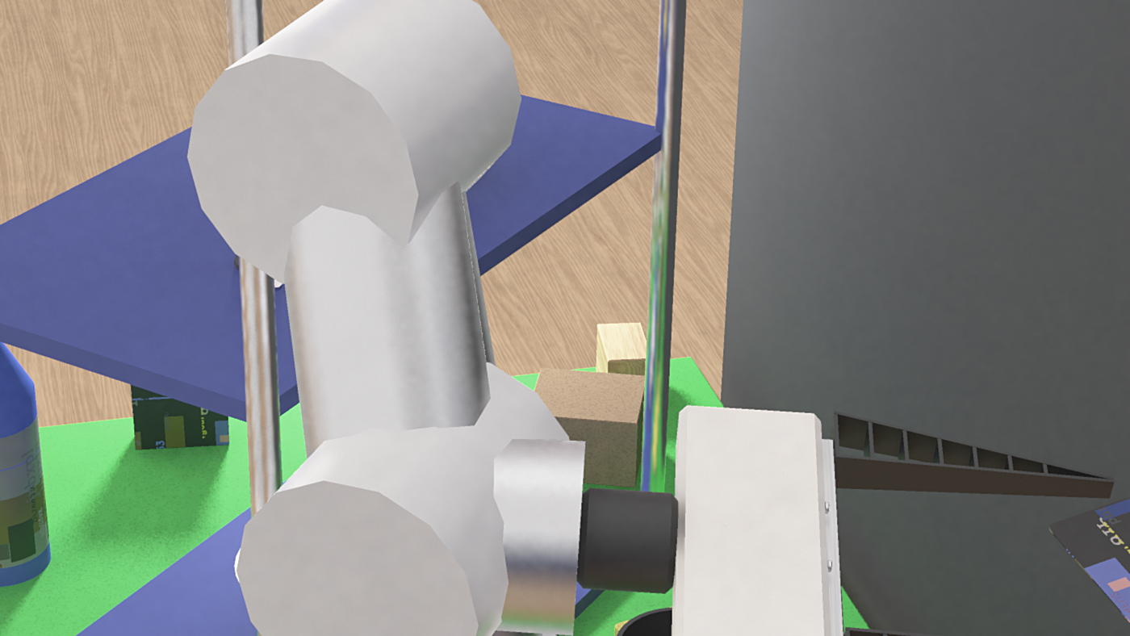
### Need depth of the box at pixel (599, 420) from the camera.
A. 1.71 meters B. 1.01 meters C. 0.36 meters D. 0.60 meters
A

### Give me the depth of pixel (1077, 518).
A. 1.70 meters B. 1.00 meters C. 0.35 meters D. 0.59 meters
B

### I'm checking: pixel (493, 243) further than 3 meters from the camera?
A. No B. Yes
A

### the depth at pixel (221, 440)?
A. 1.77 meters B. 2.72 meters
A

